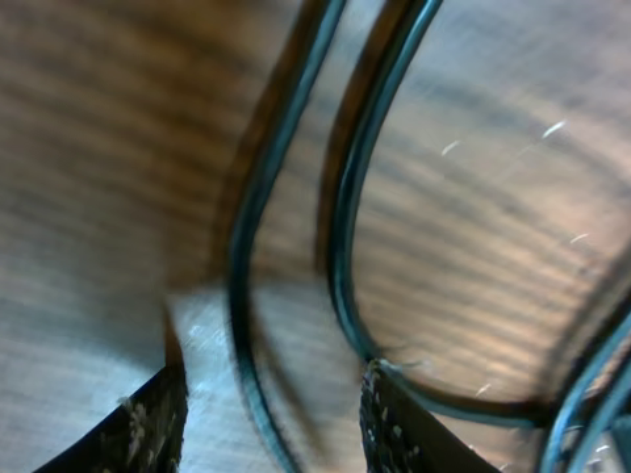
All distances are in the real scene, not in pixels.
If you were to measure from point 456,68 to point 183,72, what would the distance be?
4.6 cm

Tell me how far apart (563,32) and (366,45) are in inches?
1.34

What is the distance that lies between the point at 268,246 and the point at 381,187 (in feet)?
0.079

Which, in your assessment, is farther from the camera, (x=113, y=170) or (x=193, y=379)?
(x=193, y=379)

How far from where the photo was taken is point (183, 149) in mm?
71

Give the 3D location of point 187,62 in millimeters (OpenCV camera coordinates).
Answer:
(-20, -27, 66)

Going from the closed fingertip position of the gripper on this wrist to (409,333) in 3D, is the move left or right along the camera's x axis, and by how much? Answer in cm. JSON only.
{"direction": "right", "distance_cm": 3.0}

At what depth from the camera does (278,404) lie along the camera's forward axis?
10.1 cm

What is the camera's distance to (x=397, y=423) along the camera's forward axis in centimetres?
7.0

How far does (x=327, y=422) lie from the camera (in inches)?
4.18

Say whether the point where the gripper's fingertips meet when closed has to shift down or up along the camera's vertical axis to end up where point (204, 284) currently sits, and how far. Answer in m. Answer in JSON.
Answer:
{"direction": "up", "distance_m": 0.024}

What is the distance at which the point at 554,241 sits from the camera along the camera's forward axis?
0.308ft

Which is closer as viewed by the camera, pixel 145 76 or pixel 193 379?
pixel 145 76

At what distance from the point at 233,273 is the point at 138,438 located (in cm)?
3.3

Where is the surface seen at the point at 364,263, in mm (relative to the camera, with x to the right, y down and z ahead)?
(10, 5, 88)

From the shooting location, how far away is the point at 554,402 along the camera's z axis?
0.384 feet

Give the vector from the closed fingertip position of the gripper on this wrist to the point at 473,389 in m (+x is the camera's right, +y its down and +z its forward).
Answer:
(0.049, 0.004, 0.015)

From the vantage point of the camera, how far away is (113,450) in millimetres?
56

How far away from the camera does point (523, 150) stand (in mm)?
83

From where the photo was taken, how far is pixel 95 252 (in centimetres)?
7.6

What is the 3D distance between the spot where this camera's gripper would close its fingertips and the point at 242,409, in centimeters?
1.1

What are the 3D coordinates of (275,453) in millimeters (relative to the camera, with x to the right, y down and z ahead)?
(-10, 55, 106)
